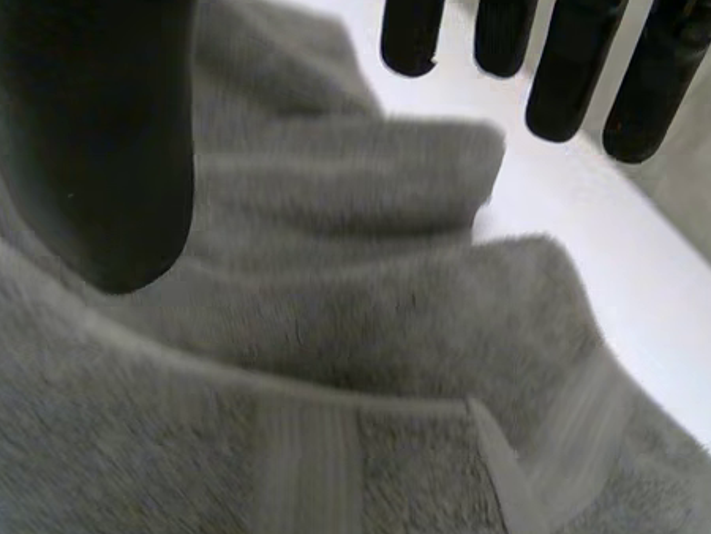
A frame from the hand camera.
How far does the spot at <708, 120> lie from the point of view of this shot? Roughly is fine.

57 cm

How far do you reckon the spot at <598, 160> is from the spot at <695, 226>? Roughly is fine.

12 cm

Is the spot at <598, 160> set back farther from the camera than the spot at <560, 218>?

yep

the camera and the spot at <629, 229> more than 100 cm apart?

nope

So how far is the spot at <560, 218> from the spot at <708, 120>? Roughly is fine.

20 cm

The spot at <695, 226> is less than 100 cm from camera, true?

yep

what is distance of the spot at <659, 342> to the camera
Roughly is fine.

46 cm

Depth to the spot at <654, 187>, please. Roughly is fine.

62 cm

